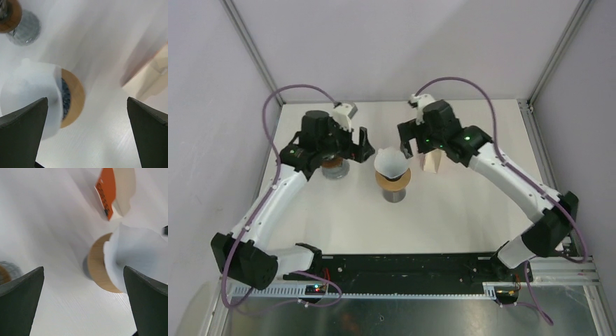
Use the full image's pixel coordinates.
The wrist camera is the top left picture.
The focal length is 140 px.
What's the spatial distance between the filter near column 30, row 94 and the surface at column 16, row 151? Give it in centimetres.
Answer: Around 11.5 cm.
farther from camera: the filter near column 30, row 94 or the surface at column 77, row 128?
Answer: Looks like the surface at column 77, row 128.
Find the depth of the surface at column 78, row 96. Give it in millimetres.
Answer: Somewhere near 259 mm.
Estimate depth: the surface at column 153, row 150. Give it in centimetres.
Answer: Roughly 8.8 cm.
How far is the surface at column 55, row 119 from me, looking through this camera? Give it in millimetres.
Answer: 186 mm.
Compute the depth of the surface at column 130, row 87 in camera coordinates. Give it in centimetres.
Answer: Around 37.9 cm.
